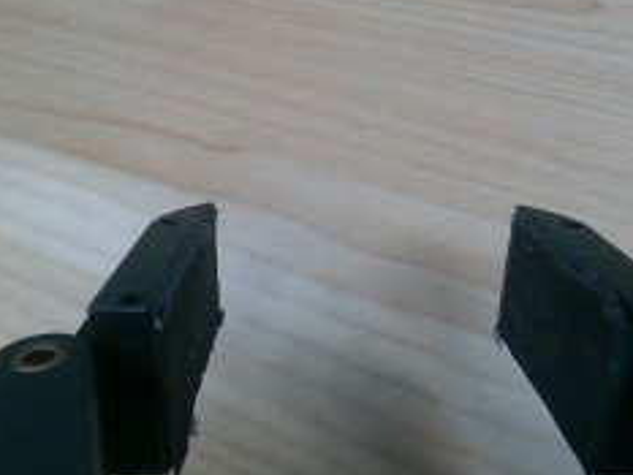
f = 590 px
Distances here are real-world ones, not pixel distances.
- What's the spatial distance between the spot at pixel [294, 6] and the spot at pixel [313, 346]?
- 4.7 in
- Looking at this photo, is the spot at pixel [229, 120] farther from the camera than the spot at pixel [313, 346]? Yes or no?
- yes
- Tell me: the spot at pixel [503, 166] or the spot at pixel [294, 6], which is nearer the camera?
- the spot at pixel [503, 166]
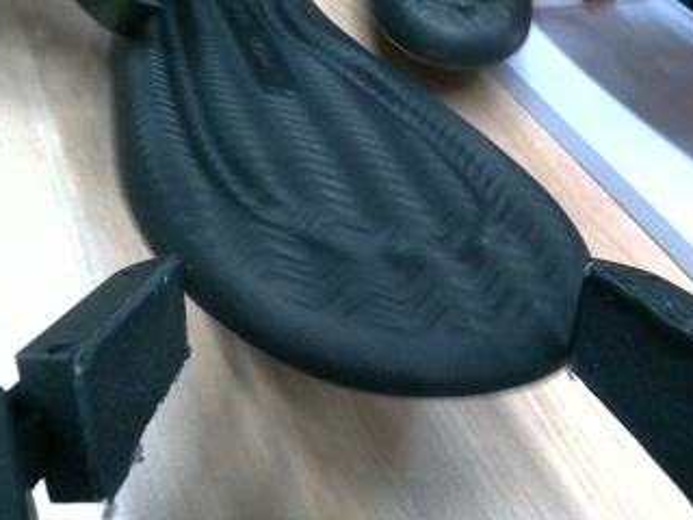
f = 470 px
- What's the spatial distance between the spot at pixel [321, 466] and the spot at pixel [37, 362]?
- 4.2 in
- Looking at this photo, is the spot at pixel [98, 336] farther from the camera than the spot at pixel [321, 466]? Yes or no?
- no
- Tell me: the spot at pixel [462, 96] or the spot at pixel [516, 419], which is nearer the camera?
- the spot at pixel [516, 419]
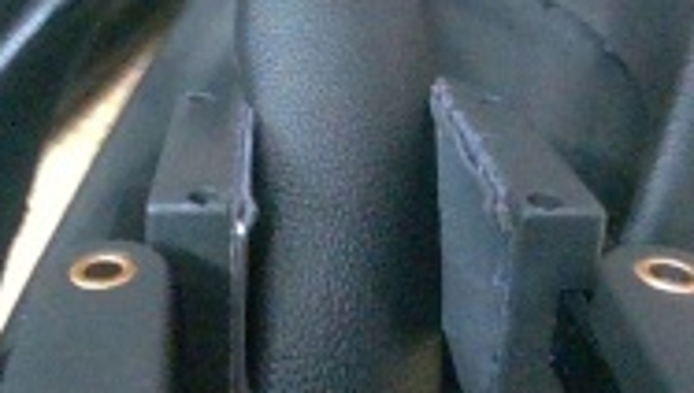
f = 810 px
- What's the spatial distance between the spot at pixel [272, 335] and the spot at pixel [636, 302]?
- 1.4 in
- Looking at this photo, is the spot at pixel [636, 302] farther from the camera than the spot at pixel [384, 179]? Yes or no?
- no
